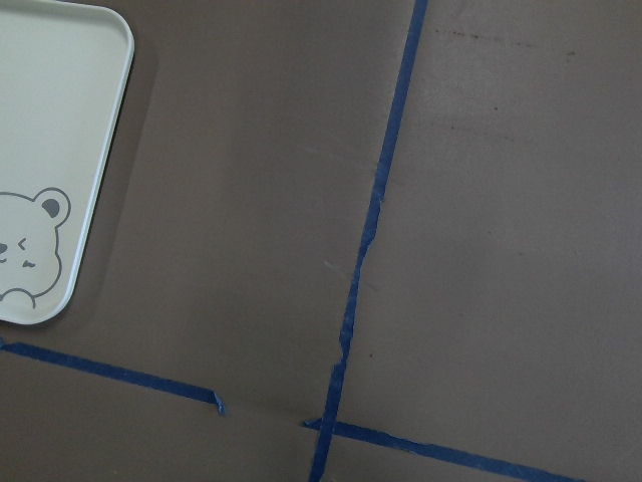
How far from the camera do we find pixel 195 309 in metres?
0.368

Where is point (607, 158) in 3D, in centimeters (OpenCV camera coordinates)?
(22.3, -6.3, 36.1)

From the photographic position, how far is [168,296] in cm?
37.0

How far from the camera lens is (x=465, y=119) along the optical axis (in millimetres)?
373

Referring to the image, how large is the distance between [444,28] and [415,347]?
0.262m

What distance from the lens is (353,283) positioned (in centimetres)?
36.2

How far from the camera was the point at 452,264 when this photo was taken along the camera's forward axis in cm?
35.9

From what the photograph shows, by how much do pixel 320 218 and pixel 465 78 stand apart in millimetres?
165

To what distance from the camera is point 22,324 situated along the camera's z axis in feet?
1.228

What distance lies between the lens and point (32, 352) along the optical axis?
37.1 cm

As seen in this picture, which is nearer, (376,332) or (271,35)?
(376,332)

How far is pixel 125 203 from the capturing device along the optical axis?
15.09 inches

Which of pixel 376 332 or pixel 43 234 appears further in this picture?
pixel 43 234

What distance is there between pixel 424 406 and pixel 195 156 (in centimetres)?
26.8

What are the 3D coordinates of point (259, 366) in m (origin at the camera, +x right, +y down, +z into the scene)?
(-0.049, 0.098, 0.358)

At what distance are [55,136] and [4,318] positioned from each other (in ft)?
0.509

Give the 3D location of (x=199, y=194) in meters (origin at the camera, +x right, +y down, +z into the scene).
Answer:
(-0.101, -0.037, 0.380)

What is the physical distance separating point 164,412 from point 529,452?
0.274 m

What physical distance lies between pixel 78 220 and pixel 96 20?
0.177 m

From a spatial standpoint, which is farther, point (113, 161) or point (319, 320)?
point (113, 161)

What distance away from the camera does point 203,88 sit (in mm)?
393
